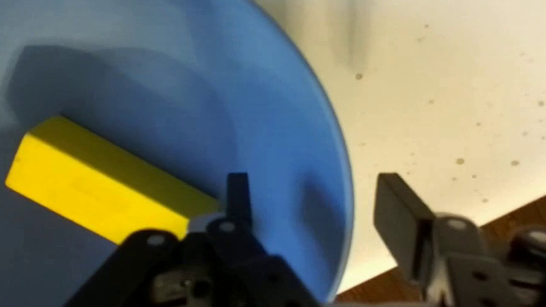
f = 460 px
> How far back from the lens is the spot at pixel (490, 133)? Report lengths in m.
0.205 m
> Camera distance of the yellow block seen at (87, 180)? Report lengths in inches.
7.4 in
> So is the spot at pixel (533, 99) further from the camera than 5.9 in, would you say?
yes
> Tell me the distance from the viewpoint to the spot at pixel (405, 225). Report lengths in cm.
14.4 cm
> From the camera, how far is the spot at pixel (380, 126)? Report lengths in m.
0.205 m
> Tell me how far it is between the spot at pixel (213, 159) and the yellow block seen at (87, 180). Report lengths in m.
0.056 m
